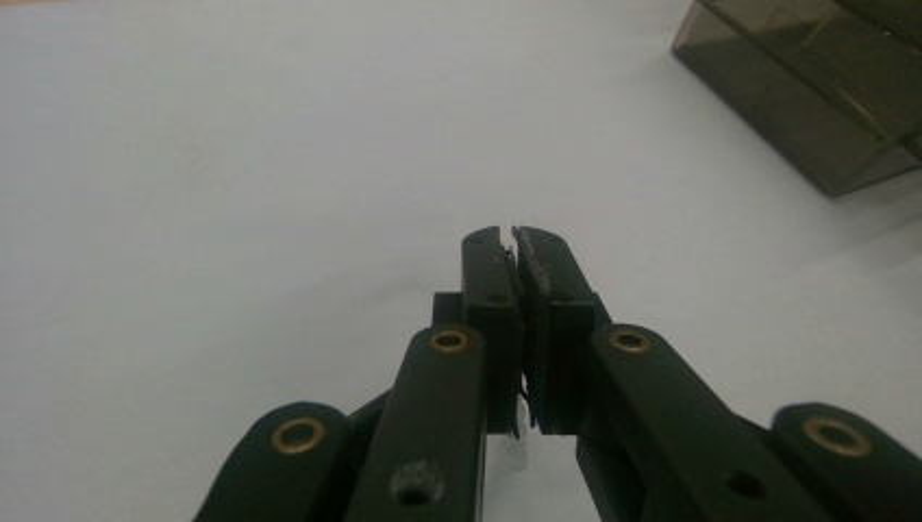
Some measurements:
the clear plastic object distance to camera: 22.2 cm
